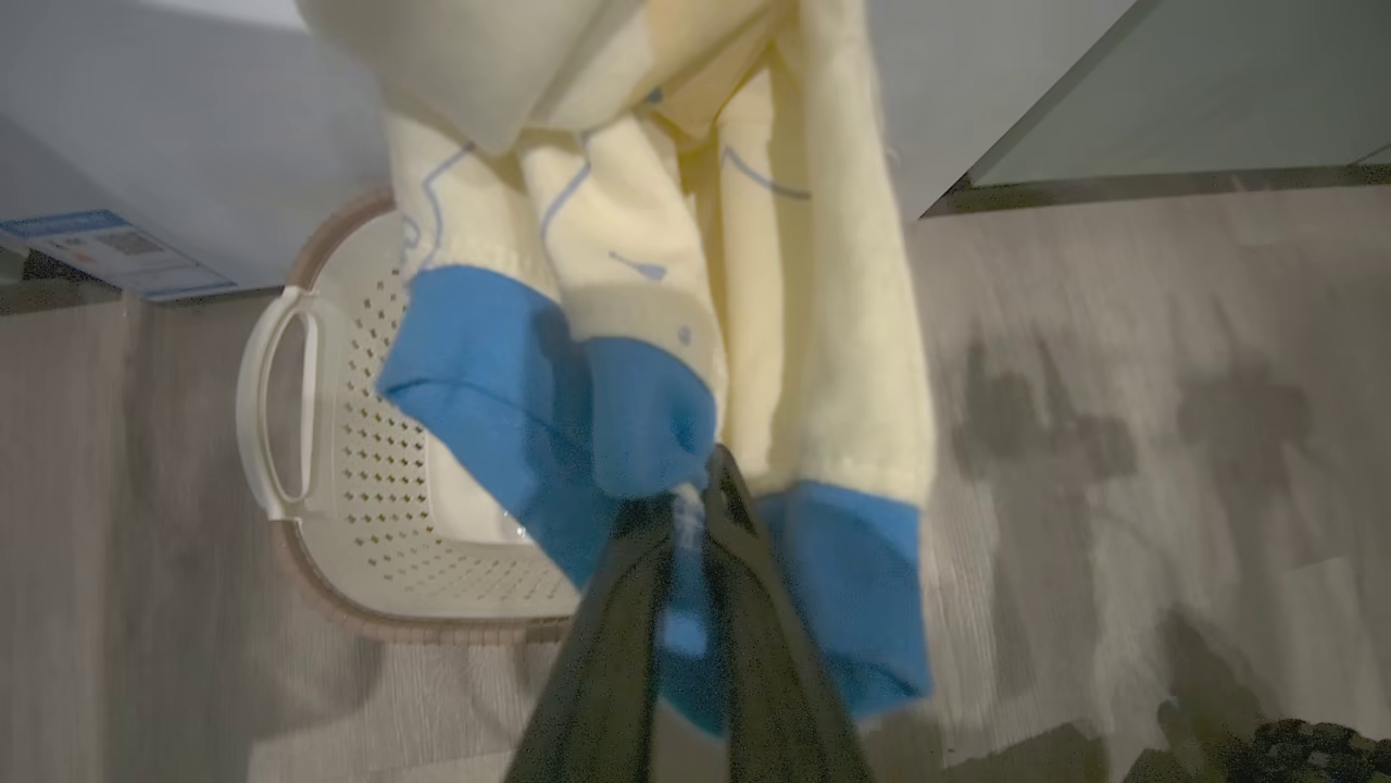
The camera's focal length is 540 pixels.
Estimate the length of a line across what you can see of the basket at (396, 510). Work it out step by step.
True span ≈ 20.2 cm
Edge pixels: (289, 280), (458, 643)
Span in pixels = √((458 - 289)² + (643 - 280)²) = 400 px
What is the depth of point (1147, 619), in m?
0.421
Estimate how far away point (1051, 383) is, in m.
0.456
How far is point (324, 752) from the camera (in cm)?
34.8
